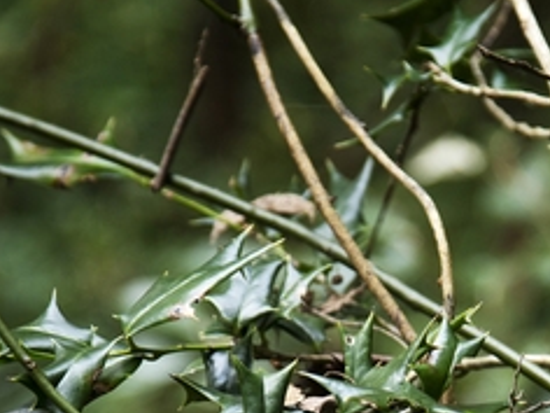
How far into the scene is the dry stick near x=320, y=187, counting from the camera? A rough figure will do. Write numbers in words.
Fifty-two centimetres

